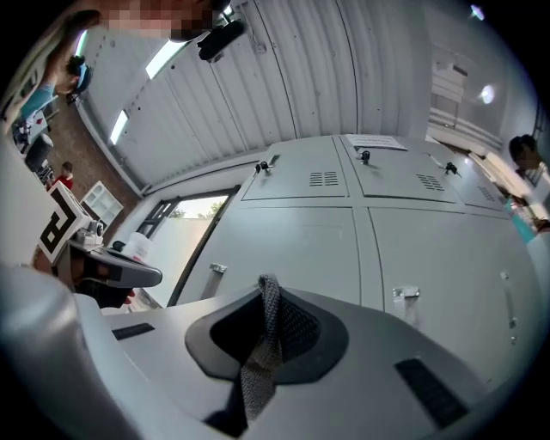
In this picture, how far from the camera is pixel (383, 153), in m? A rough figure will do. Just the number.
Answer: 0.32
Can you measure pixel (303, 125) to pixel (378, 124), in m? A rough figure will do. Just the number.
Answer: 0.92
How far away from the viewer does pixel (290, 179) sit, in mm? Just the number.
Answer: 340
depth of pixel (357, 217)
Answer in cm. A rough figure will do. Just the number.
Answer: 21
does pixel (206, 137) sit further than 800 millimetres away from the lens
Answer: yes
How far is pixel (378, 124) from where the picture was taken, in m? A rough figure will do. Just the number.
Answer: 1.06
